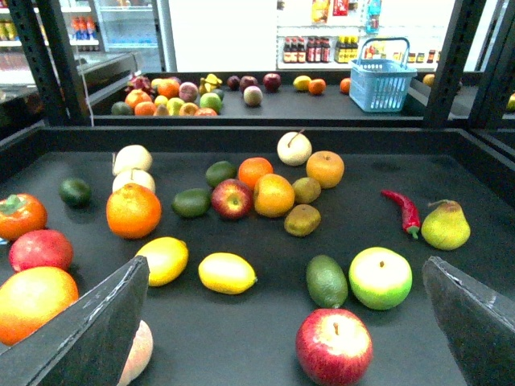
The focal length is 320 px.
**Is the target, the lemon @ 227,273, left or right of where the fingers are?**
Relative to my fingers, the lemon @ 227,273 is on my left.

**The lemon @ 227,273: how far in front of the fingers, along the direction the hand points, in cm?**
Looking down the gripper's axis, the fingertips are behind the lemon @ 227,273 by 27.5cm.

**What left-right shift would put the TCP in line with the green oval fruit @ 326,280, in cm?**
To line the gripper up with the green oval fruit @ 326,280, it needs to move 8.8cm to the right.

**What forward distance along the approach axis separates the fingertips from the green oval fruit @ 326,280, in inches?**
The along-axis distance from the fingertips to the green oval fruit @ 326,280 works out to 10.1in.

